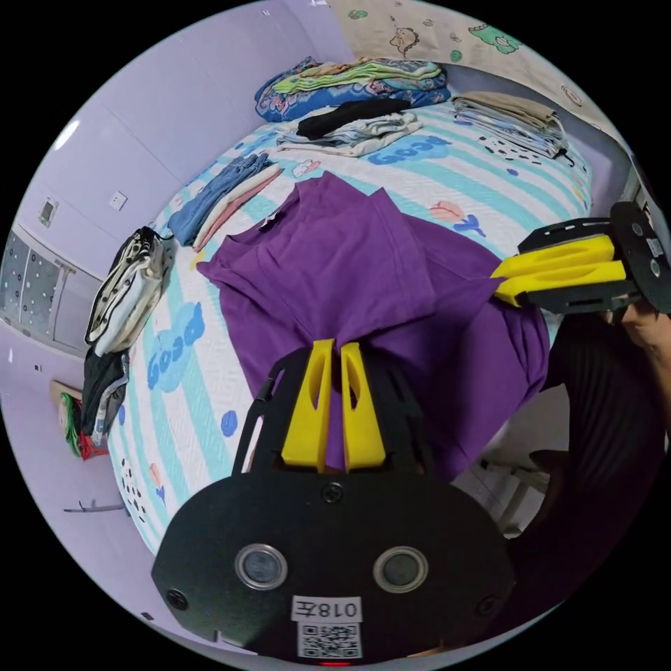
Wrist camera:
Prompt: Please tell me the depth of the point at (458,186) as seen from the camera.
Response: About 0.288 metres.

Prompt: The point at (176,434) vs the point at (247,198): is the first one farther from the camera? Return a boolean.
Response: False

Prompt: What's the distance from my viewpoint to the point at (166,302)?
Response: Maybe 0.468 metres.

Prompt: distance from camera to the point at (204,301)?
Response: Roughly 0.393 metres.

